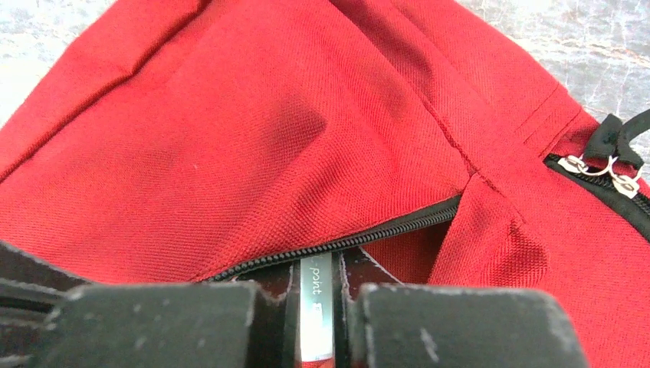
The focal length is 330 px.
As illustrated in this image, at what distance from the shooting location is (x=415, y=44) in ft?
0.52

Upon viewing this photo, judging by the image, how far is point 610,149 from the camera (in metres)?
0.15

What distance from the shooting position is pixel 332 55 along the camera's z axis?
0.14m

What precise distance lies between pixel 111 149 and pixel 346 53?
0.413ft

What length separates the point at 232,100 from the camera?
0.491 feet

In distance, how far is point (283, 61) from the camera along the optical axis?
0.14 meters

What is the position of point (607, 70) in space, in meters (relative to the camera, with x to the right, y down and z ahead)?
(0.190, -0.077, 0.219)

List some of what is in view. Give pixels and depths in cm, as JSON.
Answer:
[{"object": "silver pen", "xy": [316, 307], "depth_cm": 10.2}]

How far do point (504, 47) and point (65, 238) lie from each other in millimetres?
237

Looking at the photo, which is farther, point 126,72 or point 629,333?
point 126,72

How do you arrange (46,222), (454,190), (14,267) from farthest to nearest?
(46,222), (454,190), (14,267)

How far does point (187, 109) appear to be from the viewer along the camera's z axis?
165mm

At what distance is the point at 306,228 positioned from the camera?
102 mm

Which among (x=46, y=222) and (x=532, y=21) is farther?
(x=532, y=21)

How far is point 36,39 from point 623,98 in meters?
0.45

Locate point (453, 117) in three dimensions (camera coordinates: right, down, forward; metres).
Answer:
(0.058, -0.030, 0.146)

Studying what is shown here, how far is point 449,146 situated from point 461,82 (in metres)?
0.04

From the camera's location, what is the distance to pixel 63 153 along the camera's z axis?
17.9 centimetres
